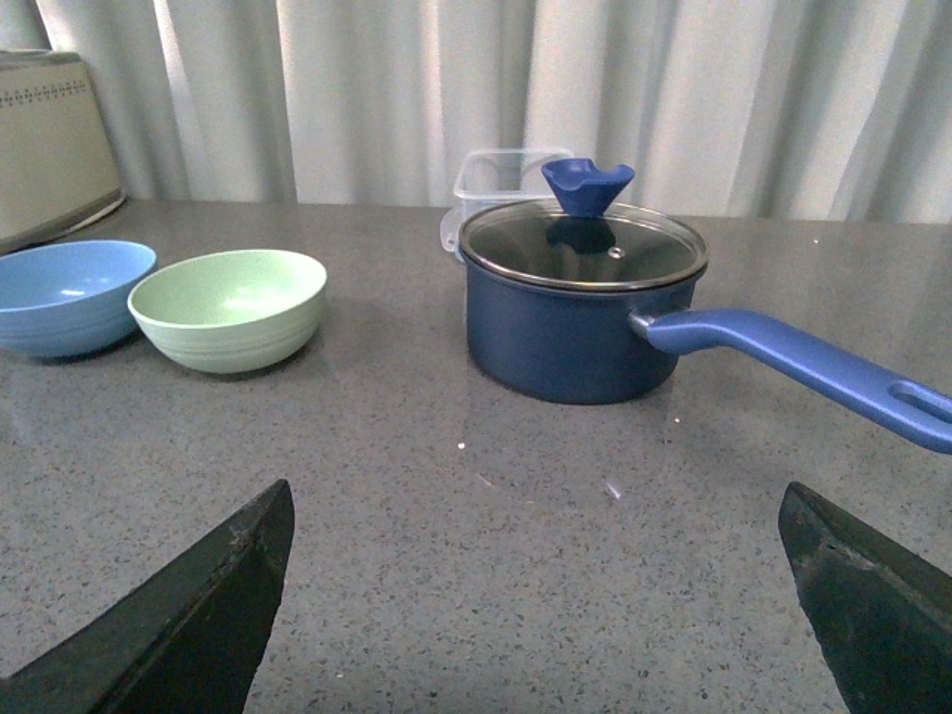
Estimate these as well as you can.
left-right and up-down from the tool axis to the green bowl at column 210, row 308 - 9 inches left, 5 inches down
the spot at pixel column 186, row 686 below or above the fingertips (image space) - below
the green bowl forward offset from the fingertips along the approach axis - 14 inches
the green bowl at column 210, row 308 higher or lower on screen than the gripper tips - higher
